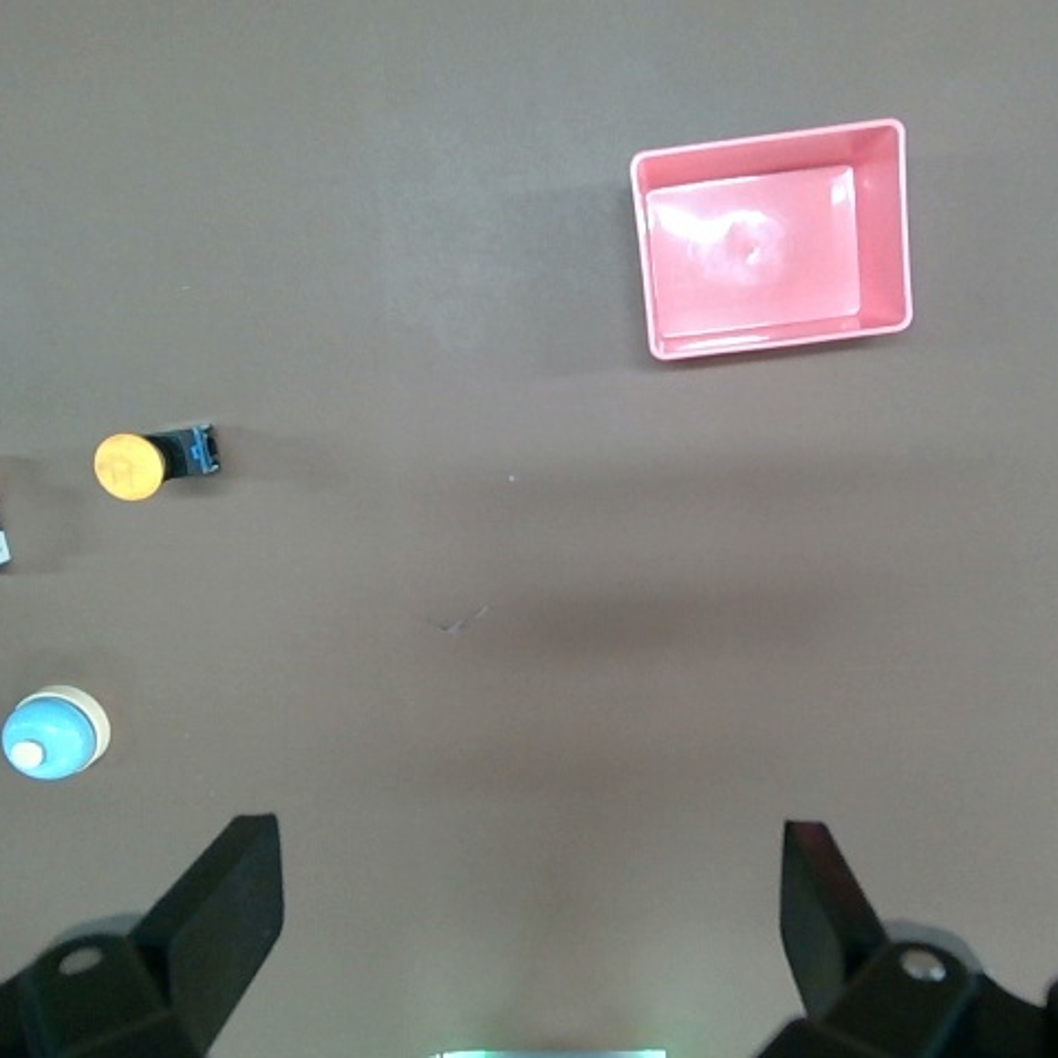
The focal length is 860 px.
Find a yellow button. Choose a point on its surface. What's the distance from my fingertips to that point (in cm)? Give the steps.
Where the fingertips would meet: pixel (540, 843), depth ≈ 16.4 cm
Yellow button: pixel (128, 461), depth ≈ 48.2 cm
Ahead = object depth - fingertip depth = 48.2 - 16.4 = 31.8 cm
Right of the fingertips ≈ -25.5 cm
Down from the fingertips ≈ -10.0 cm
Straight-line distance = √(ahead² + right² + down²) = √(31.8² + (-25.5)² + (-10.0)²) = 42.0 cm
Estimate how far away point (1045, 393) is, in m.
0.540
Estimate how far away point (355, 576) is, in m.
0.576
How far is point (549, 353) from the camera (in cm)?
54.0
